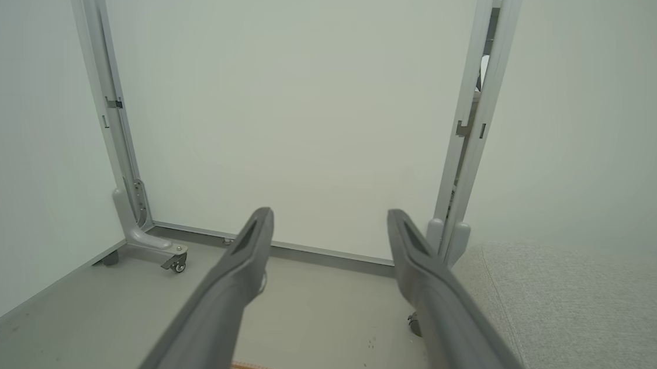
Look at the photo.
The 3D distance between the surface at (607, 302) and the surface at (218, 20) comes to 90.9 centimeters.
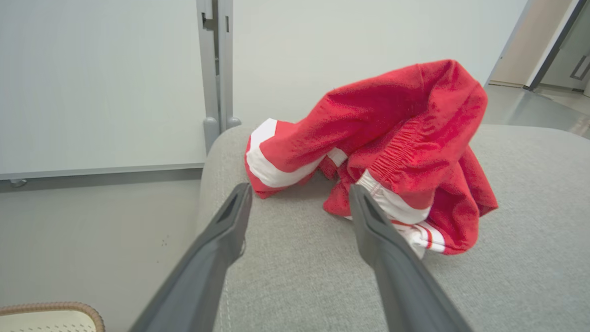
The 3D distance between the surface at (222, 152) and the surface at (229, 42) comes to 36.6 centimeters.
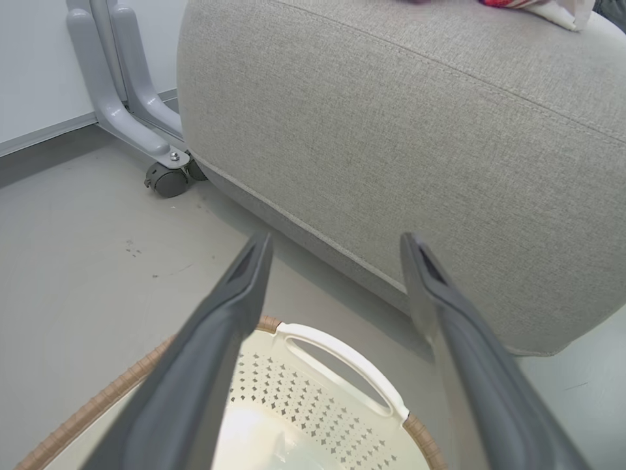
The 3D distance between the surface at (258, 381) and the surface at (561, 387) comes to 41.7 centimeters.
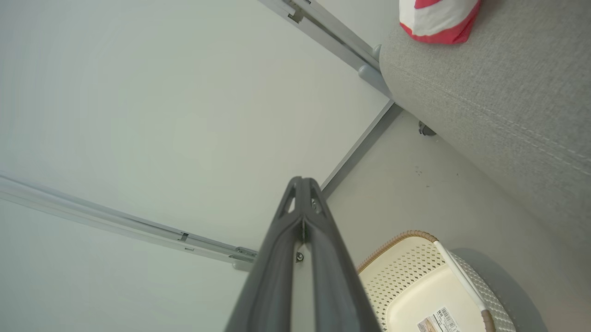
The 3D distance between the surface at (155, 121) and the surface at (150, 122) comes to 1.8 centimeters.
